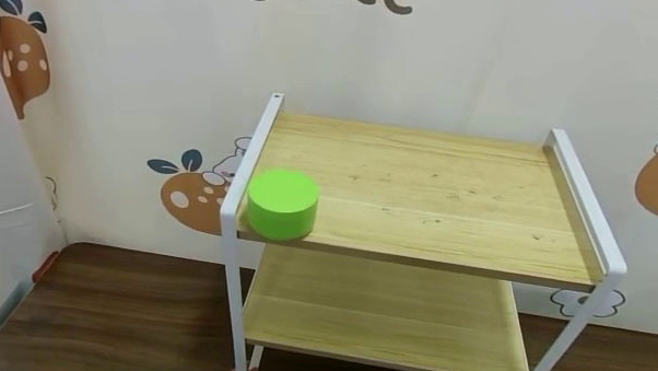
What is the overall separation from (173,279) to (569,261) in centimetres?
56.0

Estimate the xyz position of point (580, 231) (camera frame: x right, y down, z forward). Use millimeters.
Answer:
(208, 43, 435)

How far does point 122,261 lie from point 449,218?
55.6 cm

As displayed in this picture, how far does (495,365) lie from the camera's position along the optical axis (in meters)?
0.516

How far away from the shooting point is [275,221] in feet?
1.233

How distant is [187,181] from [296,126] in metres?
0.191

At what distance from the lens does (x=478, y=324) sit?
1.799 feet

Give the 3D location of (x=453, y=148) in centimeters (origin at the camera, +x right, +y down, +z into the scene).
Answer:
(12.4, -4.1, 51.9)

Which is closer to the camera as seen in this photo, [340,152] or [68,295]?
[340,152]

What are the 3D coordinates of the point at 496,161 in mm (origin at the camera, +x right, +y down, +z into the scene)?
(162, -25, 509)

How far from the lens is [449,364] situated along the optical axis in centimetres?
50.8

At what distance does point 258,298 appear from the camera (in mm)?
541

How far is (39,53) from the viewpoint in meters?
0.598

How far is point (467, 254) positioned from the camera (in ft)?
1.309

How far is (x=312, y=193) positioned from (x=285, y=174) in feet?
0.085

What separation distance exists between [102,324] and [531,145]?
59.2cm

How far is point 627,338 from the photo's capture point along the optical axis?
766 millimetres

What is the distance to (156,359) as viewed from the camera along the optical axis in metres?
0.632

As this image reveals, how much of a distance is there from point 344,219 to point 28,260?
1.693 feet
